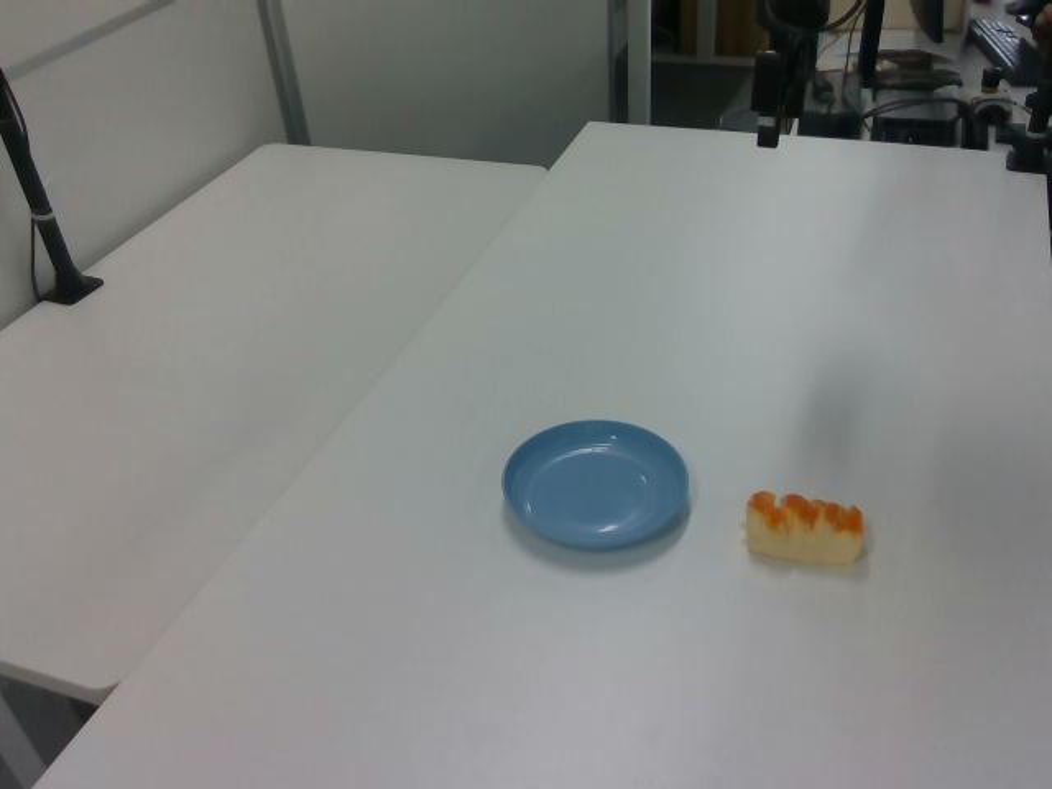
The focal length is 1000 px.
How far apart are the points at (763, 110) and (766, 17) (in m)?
0.091
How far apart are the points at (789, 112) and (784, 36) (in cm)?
13.4
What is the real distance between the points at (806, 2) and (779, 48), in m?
0.049
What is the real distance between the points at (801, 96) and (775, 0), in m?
0.145
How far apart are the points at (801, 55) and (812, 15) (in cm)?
4.3
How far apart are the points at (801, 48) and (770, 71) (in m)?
0.077
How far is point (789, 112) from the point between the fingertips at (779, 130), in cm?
4.4
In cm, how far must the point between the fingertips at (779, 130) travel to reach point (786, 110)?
4.4
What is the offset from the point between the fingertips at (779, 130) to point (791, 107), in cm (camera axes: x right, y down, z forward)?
1.9, -3.2, 2.5
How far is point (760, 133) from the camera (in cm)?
104.5
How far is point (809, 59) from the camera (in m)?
1.060
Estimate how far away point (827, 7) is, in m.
0.993
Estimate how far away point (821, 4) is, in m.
0.982
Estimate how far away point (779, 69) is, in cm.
98.6
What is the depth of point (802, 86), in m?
1.098
